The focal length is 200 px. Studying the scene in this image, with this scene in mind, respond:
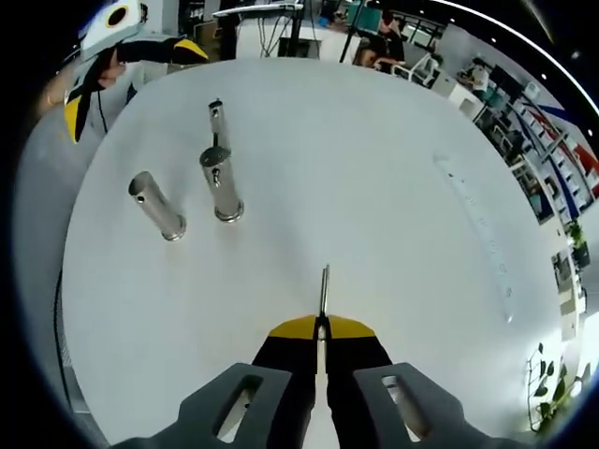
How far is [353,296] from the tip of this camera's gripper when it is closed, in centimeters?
3.8

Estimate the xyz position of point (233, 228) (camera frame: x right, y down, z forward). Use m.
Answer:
(-0.065, 0.001, 0.155)

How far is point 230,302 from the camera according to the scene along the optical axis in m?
0.129

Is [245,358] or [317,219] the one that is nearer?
[245,358]

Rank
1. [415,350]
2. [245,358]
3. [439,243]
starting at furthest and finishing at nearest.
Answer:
1. [439,243]
2. [415,350]
3. [245,358]

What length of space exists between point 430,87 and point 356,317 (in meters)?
3.532

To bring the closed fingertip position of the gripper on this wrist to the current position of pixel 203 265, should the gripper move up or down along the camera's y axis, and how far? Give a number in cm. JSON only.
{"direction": "up", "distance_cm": 3.3}

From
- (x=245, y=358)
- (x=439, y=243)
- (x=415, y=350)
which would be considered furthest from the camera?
(x=439, y=243)

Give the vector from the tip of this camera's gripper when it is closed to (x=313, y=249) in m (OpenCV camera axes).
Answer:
(-0.003, -0.044, 0.035)

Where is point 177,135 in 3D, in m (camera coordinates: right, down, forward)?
(-0.177, -0.121, 0.193)

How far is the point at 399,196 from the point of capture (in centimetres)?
20.8

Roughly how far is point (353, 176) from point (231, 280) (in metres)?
0.158

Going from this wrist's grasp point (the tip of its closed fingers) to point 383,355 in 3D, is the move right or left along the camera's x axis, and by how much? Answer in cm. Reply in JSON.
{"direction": "right", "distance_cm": 2.4}

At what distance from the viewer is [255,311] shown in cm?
13.0

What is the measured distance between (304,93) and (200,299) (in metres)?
0.337

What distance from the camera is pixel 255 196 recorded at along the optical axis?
173 millimetres

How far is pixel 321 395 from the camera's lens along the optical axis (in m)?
0.107

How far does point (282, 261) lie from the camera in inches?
5.95

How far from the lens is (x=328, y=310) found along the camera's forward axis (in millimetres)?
140

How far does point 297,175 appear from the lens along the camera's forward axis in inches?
7.57

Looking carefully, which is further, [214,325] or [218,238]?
[218,238]

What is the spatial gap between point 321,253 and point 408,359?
125 mm

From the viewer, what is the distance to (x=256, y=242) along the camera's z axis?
154 millimetres

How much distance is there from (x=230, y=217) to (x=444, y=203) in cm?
25.6

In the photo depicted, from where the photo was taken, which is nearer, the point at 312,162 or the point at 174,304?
the point at 174,304

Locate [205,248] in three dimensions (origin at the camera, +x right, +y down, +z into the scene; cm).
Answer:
(-8.6, 1.7, 14.2)

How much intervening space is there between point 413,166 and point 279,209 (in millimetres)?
196
